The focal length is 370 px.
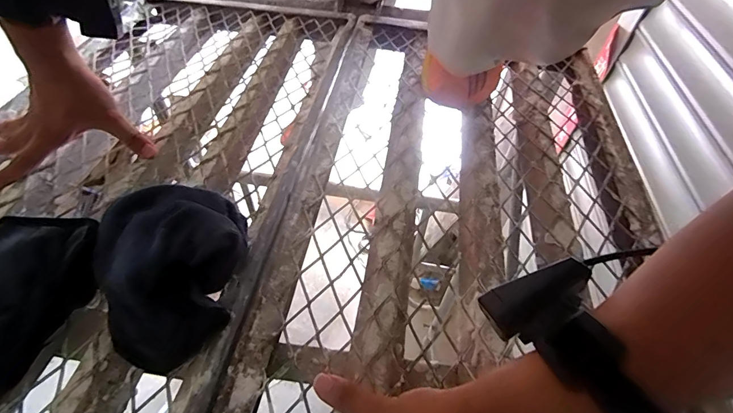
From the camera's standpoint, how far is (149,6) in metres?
0.674

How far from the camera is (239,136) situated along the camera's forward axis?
18.56 inches

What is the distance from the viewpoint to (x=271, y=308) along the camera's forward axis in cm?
33.3

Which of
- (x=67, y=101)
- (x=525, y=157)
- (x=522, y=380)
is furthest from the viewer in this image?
(x=525, y=157)

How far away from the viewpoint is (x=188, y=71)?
1.826 ft

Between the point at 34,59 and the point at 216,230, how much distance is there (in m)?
0.245

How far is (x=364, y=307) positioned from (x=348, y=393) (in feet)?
0.303

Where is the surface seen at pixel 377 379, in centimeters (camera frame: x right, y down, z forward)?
(0.9, 13.9, 30.0)

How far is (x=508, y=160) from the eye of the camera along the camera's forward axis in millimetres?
484

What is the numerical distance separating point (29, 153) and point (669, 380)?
1.875ft

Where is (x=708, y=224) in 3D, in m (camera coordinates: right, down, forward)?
(0.185, 0.009, 0.205)

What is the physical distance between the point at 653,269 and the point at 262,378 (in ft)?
0.920

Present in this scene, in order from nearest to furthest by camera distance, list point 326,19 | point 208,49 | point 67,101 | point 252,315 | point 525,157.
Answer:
point 252,315 → point 67,101 → point 525,157 → point 208,49 → point 326,19

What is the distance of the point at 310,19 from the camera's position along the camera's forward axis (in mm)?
655

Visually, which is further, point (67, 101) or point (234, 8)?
point (234, 8)

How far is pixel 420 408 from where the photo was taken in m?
0.249

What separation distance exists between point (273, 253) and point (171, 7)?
583 millimetres

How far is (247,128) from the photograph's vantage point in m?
0.485

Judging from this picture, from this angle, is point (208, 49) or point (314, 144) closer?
point (314, 144)

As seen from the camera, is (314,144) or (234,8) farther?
(234,8)

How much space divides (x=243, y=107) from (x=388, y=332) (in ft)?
1.151

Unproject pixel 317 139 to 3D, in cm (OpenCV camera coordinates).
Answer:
(-6.1, -8.4, 46.3)

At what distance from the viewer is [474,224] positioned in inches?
16.45
